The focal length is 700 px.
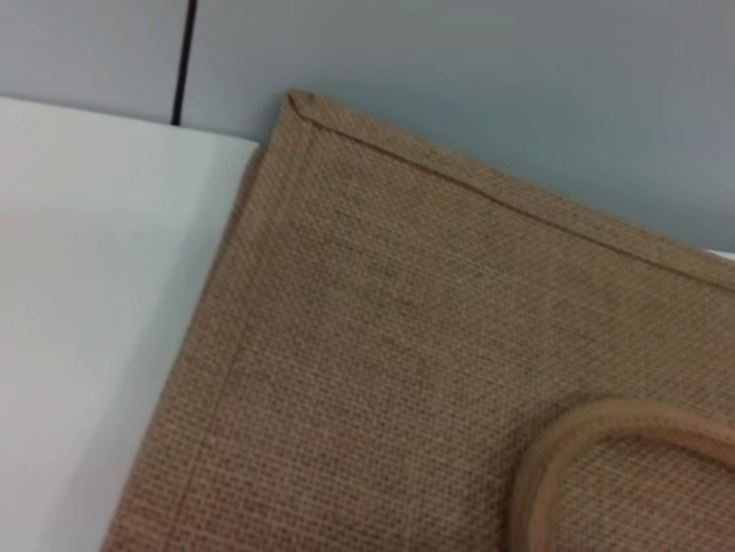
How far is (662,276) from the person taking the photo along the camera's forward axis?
0.952 feet

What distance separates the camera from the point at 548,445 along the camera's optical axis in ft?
0.755

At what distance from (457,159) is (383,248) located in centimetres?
5.5

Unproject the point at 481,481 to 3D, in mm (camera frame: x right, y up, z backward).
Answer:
(39, -64, -222)

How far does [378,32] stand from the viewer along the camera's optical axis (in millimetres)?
254

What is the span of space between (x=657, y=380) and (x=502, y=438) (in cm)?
7.3

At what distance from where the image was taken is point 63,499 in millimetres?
201

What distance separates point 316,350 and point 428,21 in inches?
4.83

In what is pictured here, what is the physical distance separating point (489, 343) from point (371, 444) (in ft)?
0.197

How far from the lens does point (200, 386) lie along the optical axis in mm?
212

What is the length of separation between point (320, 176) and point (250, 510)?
123mm

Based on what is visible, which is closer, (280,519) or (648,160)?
(280,519)

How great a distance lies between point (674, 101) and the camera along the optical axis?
27.6 cm

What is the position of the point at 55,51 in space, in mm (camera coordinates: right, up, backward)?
(-113, 85, -263)

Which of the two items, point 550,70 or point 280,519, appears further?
point 550,70

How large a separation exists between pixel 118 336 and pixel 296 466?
0.243 ft

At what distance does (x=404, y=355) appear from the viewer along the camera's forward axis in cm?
23.7

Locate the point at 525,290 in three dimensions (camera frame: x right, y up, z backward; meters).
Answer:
(0.063, -0.004, -0.266)

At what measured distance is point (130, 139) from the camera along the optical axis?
273mm

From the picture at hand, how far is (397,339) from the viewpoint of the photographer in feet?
0.786
